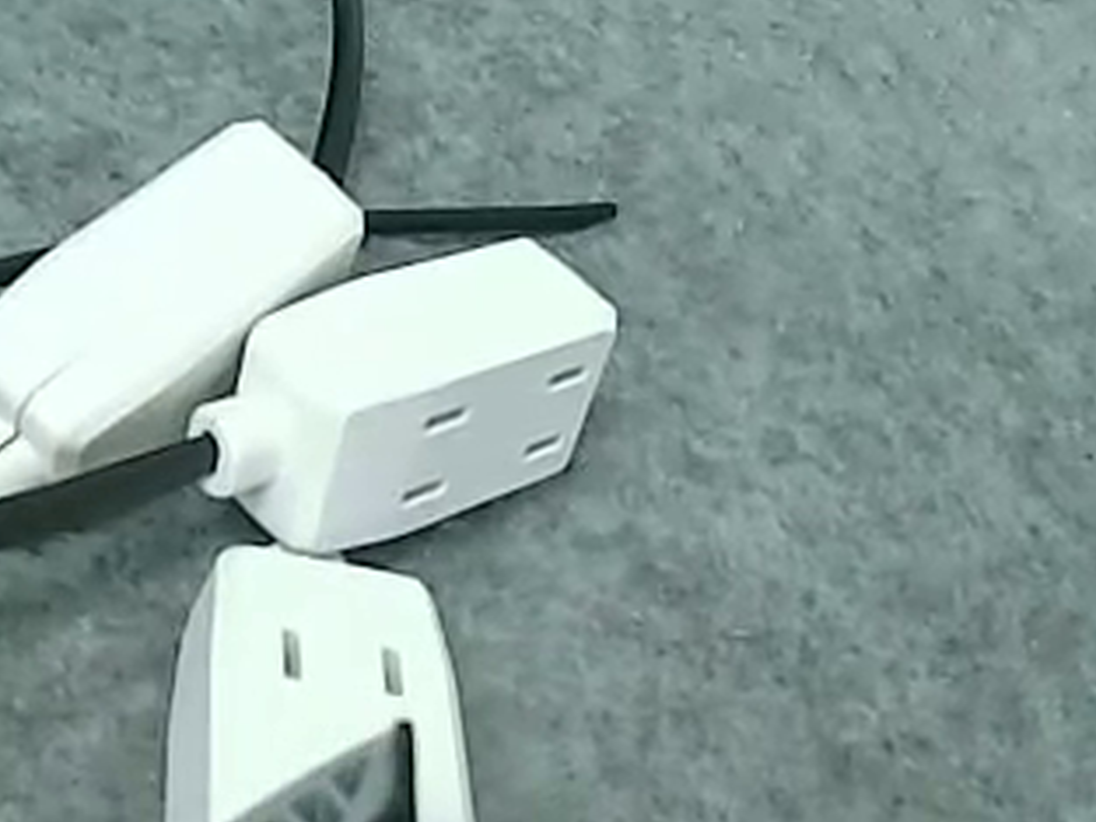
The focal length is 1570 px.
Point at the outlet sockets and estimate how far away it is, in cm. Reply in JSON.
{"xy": [421, 390], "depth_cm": 18.4}
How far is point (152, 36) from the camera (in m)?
0.235
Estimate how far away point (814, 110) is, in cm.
30.1
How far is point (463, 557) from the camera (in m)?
0.215
